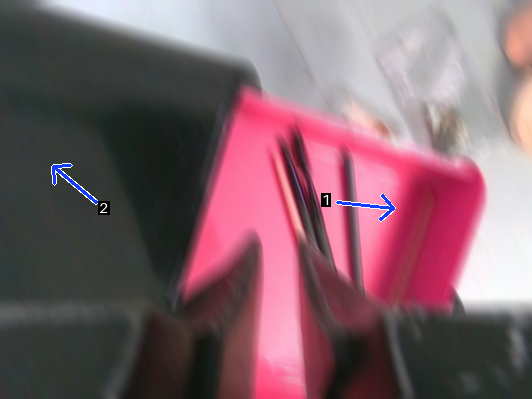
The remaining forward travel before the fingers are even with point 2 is 2.7 cm.
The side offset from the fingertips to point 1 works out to 6.9 cm to the right.
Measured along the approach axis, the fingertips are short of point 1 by 5.3 cm.
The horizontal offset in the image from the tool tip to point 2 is 9.6 cm to the left.
